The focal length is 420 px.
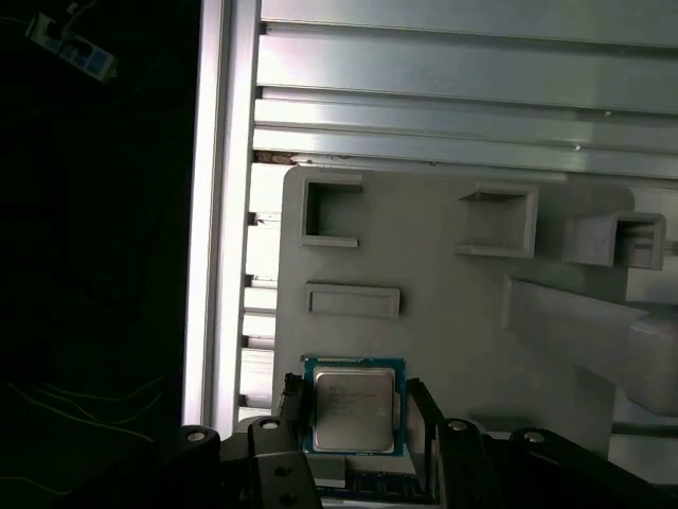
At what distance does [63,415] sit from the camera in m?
1.155

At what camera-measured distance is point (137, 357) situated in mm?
1134

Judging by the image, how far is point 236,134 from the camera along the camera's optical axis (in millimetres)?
266

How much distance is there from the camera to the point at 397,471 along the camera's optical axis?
270mm

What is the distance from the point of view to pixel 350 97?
0.264m

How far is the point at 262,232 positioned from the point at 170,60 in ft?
3.357

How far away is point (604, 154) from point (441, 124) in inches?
4.10

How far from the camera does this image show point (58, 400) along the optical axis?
1.152 meters

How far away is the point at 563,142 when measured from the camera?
0.858ft

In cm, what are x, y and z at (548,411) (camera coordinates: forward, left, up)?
(26.5, -13.5, -9.5)

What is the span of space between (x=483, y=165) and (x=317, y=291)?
5.15 inches

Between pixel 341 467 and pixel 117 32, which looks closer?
pixel 341 467

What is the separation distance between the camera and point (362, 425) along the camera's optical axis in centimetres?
15.4

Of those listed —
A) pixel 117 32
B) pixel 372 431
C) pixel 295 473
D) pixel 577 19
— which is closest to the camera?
pixel 295 473

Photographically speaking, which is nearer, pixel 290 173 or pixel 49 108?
pixel 290 173

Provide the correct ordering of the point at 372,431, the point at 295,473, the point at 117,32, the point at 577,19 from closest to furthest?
the point at 295,473 < the point at 372,431 < the point at 577,19 < the point at 117,32

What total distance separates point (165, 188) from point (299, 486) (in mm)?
1130

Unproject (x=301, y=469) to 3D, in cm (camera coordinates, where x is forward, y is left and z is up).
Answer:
(9.0, 0.8, -4.5)

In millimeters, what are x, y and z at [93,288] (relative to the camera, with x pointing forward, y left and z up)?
(1121, 654, -71)

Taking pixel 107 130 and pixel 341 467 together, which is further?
pixel 107 130

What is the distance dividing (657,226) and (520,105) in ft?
0.343

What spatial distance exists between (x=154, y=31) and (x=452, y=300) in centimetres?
115.5

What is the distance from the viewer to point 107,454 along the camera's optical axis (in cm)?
115.9
